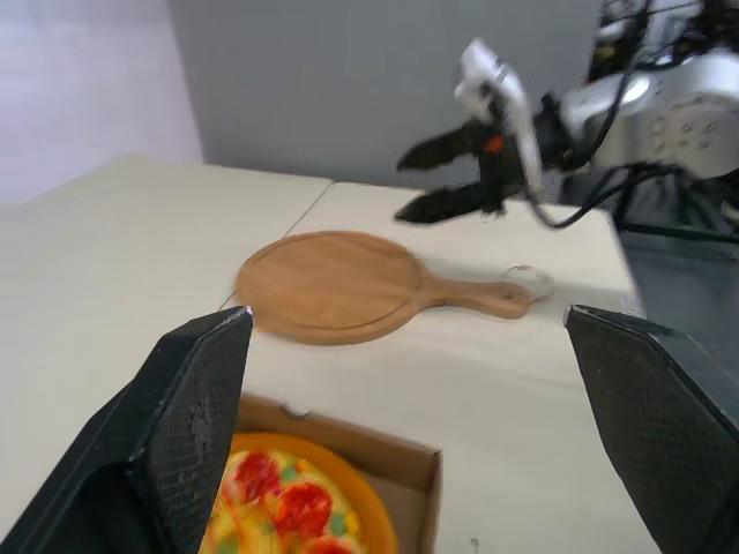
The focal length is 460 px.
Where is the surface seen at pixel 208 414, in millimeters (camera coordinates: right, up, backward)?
(-27, -22, -75)

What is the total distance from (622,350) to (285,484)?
0.23m

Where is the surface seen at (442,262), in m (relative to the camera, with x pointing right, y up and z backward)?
(0.079, 0.016, -0.503)

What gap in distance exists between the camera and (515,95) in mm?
301

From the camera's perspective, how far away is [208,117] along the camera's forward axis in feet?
2.66

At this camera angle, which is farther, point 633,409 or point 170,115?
point 170,115

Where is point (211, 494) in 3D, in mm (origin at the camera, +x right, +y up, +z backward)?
(-26, -36, -76)

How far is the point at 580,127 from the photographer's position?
323mm

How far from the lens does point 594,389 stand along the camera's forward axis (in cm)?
9.2

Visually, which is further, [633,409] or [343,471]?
[343,471]

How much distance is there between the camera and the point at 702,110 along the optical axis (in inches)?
11.34

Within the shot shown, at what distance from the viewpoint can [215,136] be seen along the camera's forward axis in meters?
0.82

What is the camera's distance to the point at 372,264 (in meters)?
0.49

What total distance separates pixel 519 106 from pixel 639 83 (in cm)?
8.7

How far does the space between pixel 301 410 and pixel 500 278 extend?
0.25 m

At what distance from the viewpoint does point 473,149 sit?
325mm

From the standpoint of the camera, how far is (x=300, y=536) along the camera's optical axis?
240 millimetres

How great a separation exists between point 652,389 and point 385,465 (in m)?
0.23

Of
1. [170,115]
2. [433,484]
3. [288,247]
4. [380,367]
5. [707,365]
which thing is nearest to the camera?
[707,365]

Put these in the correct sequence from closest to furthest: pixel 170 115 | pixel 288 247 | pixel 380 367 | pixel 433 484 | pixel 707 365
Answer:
pixel 707 365, pixel 433 484, pixel 380 367, pixel 288 247, pixel 170 115

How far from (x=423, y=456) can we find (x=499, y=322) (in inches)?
7.30

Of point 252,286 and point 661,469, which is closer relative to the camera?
point 661,469
